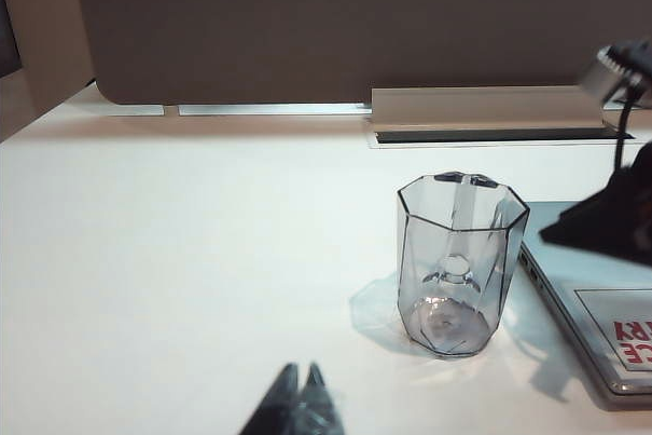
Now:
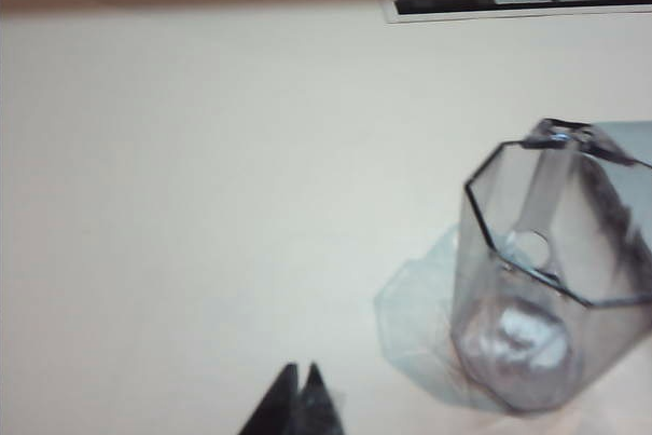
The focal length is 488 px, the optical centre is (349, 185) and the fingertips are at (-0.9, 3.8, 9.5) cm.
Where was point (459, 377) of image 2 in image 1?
[405, 339]
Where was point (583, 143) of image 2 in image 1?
[472, 178]
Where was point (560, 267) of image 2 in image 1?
[474, 269]
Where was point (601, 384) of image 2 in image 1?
[501, 344]
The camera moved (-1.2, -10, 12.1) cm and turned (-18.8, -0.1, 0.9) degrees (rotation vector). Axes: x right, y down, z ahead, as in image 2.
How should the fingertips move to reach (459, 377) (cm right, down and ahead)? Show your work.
In image 1: (405, 339)
Lens distortion: small
Corrected for the turn = (405, 339) rotated by (18.8, 0.1, -0.9) degrees = (404, 173)
Shift in y = 173 − 377 = -204 px
Pixels from centre = 173 − 185 = -12 px
Depth = (focal length × move down − pixels from centre × move ahead) ÷ shift = (488 × (-10) − (-12) × 12.1) ÷ (-204) = (-4880 − (-145.2)) ÷ (-204) = -4734.8 ÷ (-204) = 23.2 cm
Right of the camera = (x − centre x) × depth ÷ focal length = (459 − 349) × 23.2 ÷ 488 = 5.2 cm
Down from the camera = (y − centre y) × depth ÷ focal length = (377 − 185) × 23.2 ÷ 488 = 9.1 cm
From the fingertips = (right, down, depth) − fingertips = (5.2, 9.1, 23.2) − (-0.9, 3.8, 9.5) = (6.1, 5.3, 13.7) cm
Would closing now pinch that exact spot? no
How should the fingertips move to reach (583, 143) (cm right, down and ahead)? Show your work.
In image 1: (472, 178)
Lens distortion: small
Corrected for the turn = (472, 178) rotated by (18.8, 0.1, -0.9) degrees = (479, 9)
Shift in y = 9 − 143 = -134 px
Pixels from centre = 9 − 185 = -176 px
Depth = (focal length × move down − pixels from centre × move ahead) ÷ shift = (488 × (-10) − (-176) × 12.1) ÷ (-134) = (-4880 − (-2129.6)) ÷ (-134) = -2750.4 ÷ (-134) = 20.5 cm
Right of the camera = (x − centre x) × depth ÷ focal length = (583 − 349) × 20.5 ÷ 488 = 9.8 cm
Down from the camera = (y − centre y) × depth ÷ focal length = (143 − 185) × 20.5 ÷ 488 = -1.8 cm
From the fingertips = (right, down, depth) − fingertips = (9.8, -1.8, 20.5) − (-0.9, 3.8, 9.5) = (10.7, -5.6, 11.0) cm
Would closing now pinch that exact spot? no
